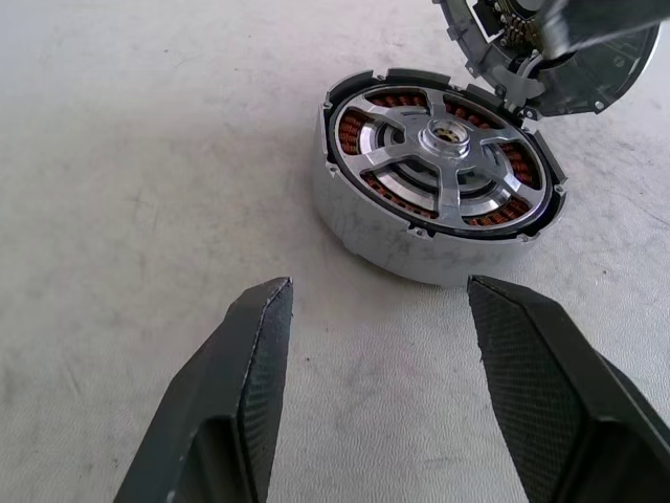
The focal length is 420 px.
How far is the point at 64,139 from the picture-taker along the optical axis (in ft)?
0.48

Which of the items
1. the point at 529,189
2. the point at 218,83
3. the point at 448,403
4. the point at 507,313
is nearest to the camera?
the point at 507,313

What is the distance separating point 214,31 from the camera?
20.5 cm

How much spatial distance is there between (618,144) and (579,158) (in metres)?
0.03

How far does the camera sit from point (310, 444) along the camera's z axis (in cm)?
9.9

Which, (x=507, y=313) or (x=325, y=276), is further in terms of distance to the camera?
(x=325, y=276)

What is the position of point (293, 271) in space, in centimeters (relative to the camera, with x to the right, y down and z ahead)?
(-1.3, 0.5, 13.1)

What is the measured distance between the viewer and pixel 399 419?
0.348 ft

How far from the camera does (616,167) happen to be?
19.6 centimetres

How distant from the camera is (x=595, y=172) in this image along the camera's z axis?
19.0 cm

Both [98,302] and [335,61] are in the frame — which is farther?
[335,61]

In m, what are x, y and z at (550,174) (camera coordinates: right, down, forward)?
(0.074, -0.028, 0.141)

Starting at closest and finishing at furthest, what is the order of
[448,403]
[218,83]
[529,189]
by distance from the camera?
1. [448,403]
2. [529,189]
3. [218,83]

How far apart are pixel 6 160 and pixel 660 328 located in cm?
23.2

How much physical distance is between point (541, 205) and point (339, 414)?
3.57 inches

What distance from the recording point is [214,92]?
0.579 ft

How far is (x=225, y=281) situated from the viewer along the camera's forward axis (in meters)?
0.12

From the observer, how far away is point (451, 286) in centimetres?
13.5

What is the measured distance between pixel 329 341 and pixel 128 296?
0.192 feet

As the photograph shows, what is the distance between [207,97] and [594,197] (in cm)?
17.3

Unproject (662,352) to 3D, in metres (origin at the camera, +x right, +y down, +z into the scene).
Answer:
(0.108, 0.032, 0.134)

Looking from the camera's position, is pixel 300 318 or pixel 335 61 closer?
pixel 300 318

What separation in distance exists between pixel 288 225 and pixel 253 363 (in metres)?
0.08
